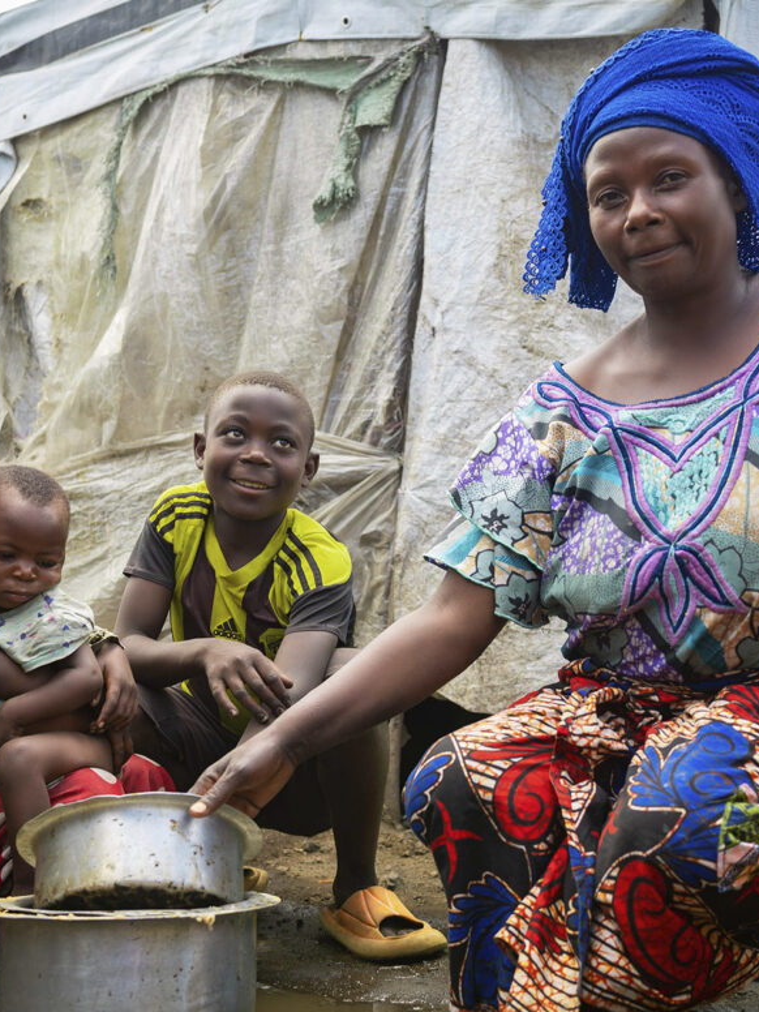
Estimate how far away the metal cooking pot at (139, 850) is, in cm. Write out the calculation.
Edge pixels: (18, 852), (261, 847)
Physical size ≈ 35.6 cm
Size in the image = √((261 − 18)² + (852 − 847)²) = 243 px
Focal length ≈ 1200 px
Distance = focal length × physical size / size in the image = 1200 × 35.6 / 243 = 175.8 cm
